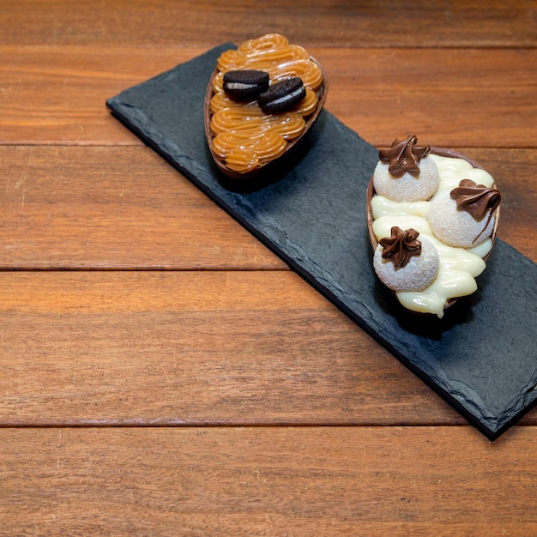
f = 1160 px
How far off is the chocolate sandwich cookie seen at <281, 95> from whoever took this picture, in mm? Answer: I'd estimate 650 mm.
How far off is the powdered sugar ball seen at <456, 223> from whoever took this picture, in mm? Answer: I'd estimate 586 mm.
How far off is the chocolate egg dessert seen at <431, 223> from whoever took this picture, in mm? Answer: I'd estimate 597 mm.
How far off is the caramel piped dessert seen at <246, 117> from whoever took this picture, in mm? Answer: I'd estimate 665 mm.
